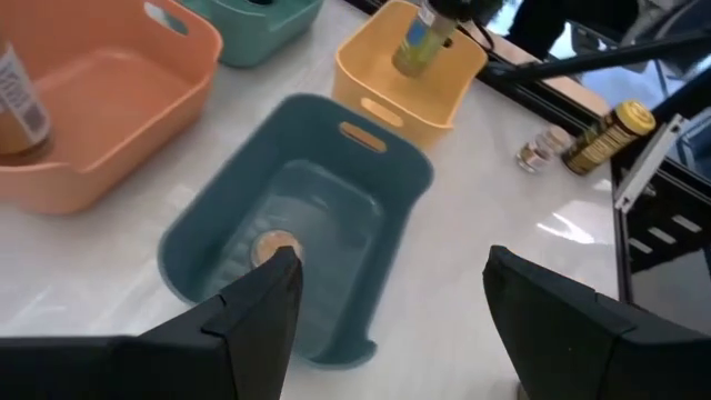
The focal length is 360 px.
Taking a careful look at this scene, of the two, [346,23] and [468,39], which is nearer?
[468,39]

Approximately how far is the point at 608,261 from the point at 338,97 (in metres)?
0.390

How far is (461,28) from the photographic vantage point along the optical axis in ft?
1.966

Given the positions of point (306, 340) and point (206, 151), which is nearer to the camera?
point (306, 340)

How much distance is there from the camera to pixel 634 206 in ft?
2.058

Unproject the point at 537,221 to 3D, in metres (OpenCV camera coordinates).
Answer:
(0.221, 0.023, 0.443)

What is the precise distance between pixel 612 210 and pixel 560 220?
0.117 m

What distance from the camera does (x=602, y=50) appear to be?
494mm

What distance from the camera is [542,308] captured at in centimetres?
7.6

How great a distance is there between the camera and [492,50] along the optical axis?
0.623m

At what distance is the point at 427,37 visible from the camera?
0.409 m

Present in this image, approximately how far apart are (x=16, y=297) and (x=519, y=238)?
1.481ft

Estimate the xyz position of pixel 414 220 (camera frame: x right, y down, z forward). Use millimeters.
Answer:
(59, 18, 380)

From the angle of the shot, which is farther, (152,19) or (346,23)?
(346,23)

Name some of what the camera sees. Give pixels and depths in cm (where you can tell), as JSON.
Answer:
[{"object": "blue bin", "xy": [222, 211], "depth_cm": 27.2}, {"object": "brown-topped jar", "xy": [274, 245]}]

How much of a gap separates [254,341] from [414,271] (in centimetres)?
29.1

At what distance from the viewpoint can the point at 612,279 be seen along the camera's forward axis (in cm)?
43.3

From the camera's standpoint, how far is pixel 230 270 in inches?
11.20
